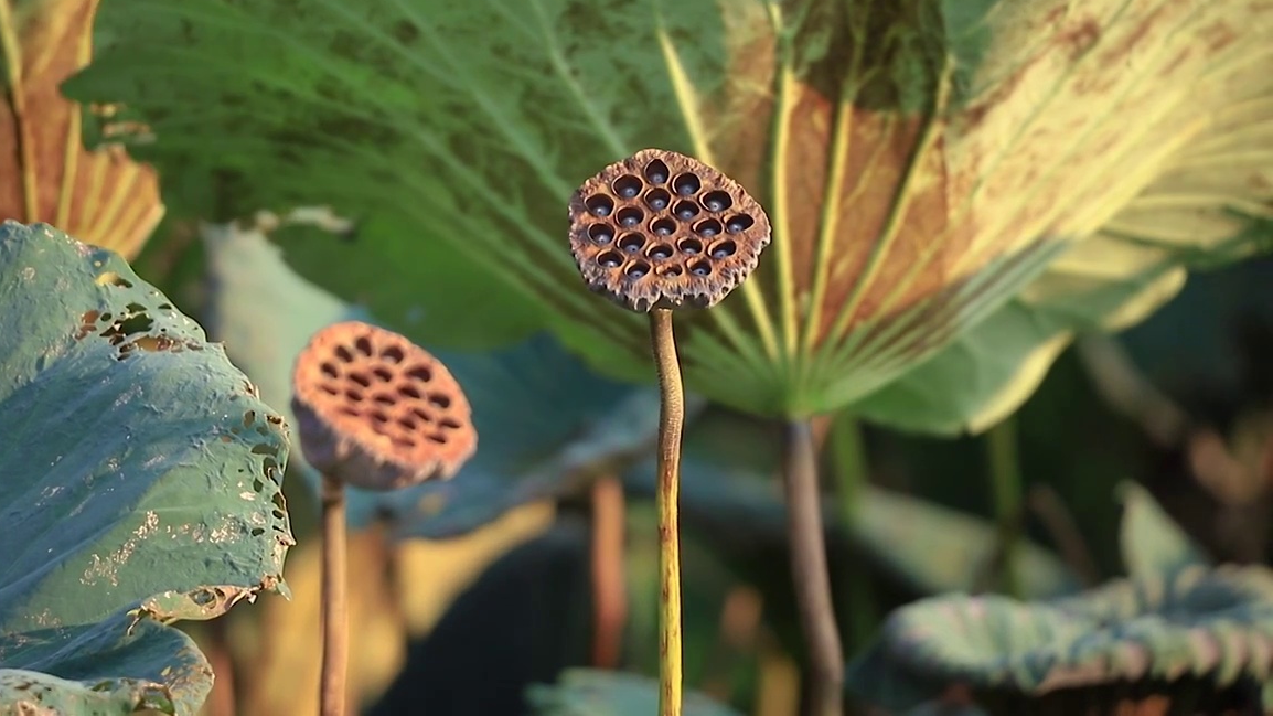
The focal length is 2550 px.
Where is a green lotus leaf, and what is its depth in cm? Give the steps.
Position in the image: (611, 696)
Endpoints: (527, 691), (735, 712)
Size in the image = sqrt((735 - 527)^2 + (712 - 691)^2) = 209 px
Real size ≈ 12.4 cm
Distance from the camera = focal length * real size / size in the image = 2550 * 12.4 / 209 = 151.3 cm
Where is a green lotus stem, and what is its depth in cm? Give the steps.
Position in the image: (1006, 501)
Endpoints: (1002, 420), (1011, 596)
Size in the image = sqrt((1011 - 1002)^2 + (596 - 420)^2) = 176 px
Real size ≈ 13.6 cm
Distance from the camera = focal length * real size / size in the image = 2550 * 13.6 / 176 = 197.0 cm
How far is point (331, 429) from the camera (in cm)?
121.7
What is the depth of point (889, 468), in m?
2.504
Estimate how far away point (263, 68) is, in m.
1.380
